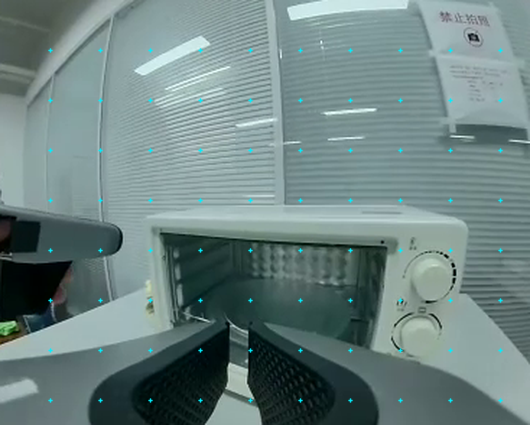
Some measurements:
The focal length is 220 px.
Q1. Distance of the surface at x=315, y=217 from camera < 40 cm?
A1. yes

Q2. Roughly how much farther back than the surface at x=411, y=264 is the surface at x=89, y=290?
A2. 105.6 cm

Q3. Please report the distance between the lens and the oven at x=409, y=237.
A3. 18.7 cm

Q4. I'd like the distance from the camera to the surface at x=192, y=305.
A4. 38.1 cm

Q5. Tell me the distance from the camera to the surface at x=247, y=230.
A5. 24.6 cm

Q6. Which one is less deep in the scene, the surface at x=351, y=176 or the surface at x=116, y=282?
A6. the surface at x=351, y=176

